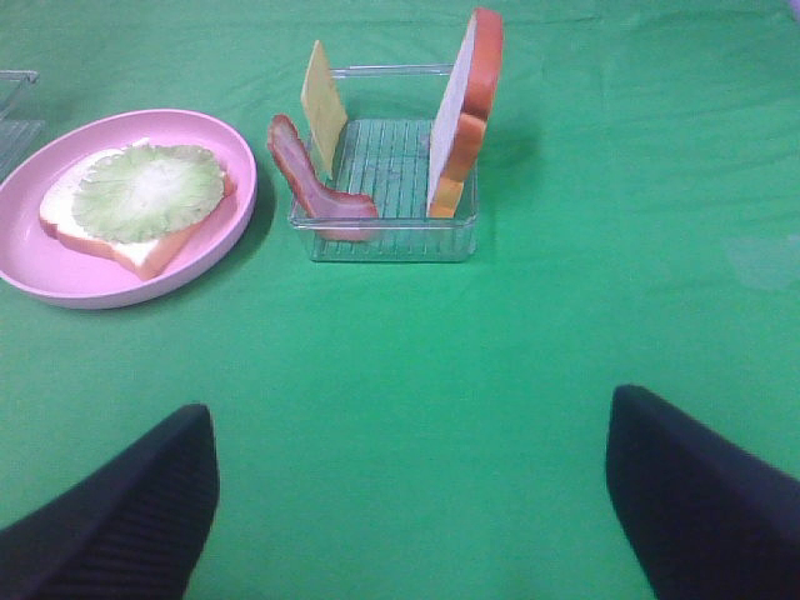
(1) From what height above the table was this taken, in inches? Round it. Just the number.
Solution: 14
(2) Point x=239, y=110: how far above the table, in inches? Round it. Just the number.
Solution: 0
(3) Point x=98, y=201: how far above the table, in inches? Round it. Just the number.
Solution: 1
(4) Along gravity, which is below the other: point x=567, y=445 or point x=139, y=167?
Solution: point x=567, y=445
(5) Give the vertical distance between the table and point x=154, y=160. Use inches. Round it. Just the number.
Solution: 1
